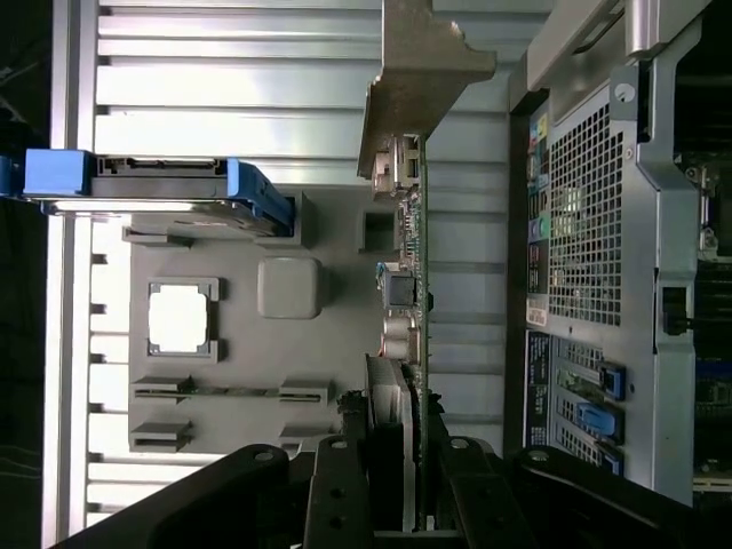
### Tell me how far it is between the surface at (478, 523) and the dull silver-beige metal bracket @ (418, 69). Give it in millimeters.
93

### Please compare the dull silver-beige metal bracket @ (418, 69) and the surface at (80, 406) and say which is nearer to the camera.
dull silver-beige metal bracket @ (418, 69)

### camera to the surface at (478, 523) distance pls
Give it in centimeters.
7.5

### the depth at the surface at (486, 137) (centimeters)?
35.2

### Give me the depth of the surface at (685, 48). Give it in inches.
7.8

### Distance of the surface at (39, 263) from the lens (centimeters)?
123.5

